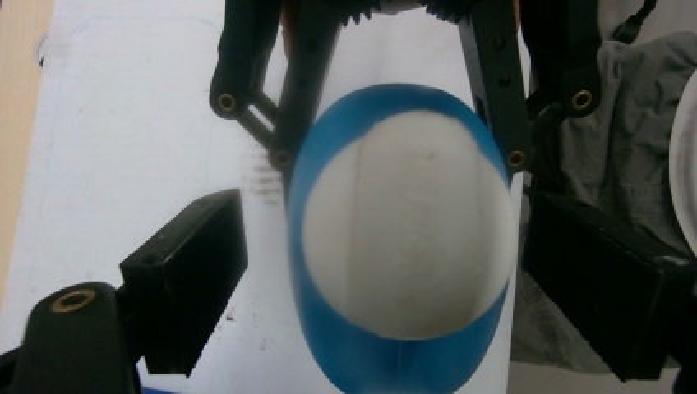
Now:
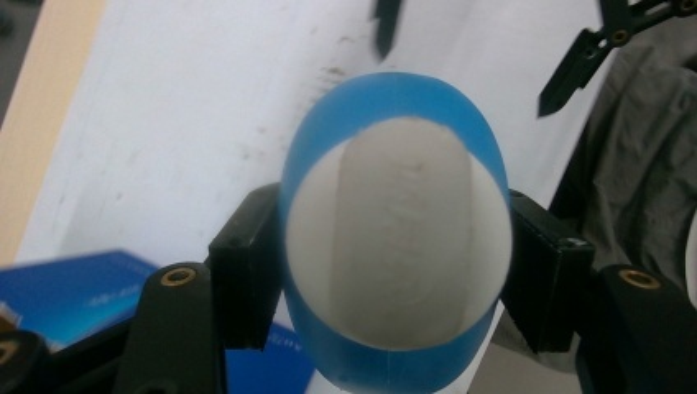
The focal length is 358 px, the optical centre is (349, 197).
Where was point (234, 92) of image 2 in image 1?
[177, 183]
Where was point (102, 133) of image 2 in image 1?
[52, 260]
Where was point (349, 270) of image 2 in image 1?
moved
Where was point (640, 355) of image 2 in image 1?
on the gripper
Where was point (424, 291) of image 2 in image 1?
moved
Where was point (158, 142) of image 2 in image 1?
[111, 253]
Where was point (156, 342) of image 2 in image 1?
on the gripper
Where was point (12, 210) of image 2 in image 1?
out of view
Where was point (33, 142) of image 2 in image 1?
out of view
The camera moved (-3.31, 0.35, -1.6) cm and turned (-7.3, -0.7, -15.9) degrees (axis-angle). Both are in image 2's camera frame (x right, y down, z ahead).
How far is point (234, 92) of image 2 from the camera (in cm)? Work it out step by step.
In image 1: (177, 183)
Lens distortion: small
Corrected for the turn = (177, 183) rotated by (7.3, 0.7, 15.9) degrees = (196, 91)
Disparity in x = 196 - 234 = -38 px
Pixels from centre = 196 - 349 = -153 px
Depth = (focal length * move right - pixels from centre * move ahead) / disparity = (358 * (-3.31) - (-153) * (-1.6)) / (-38) = (-1184.98 - 244.8) / (-38) = -1429.78 / (-38) = 37.6 cm
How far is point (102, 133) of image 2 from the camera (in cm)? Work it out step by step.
In image 1: (52, 260)
Lens distortion: small
Corrected for the turn = (52, 260) rotated by (7.3, 0.7, 15.9) degrees = (60, 132)
Disparity in x = 60 - 102 = -42 px
Pixels from centre = 60 - 349 = -289 px
Depth = (focal length * move right - pixels from centre * move ahead) / disparity = (358 * (-3.31) - (-289) * (-1.6)) / (-42) = (-1184.98 - 462.4) / (-42) = -1647.38 / (-42) = 39.2 cm
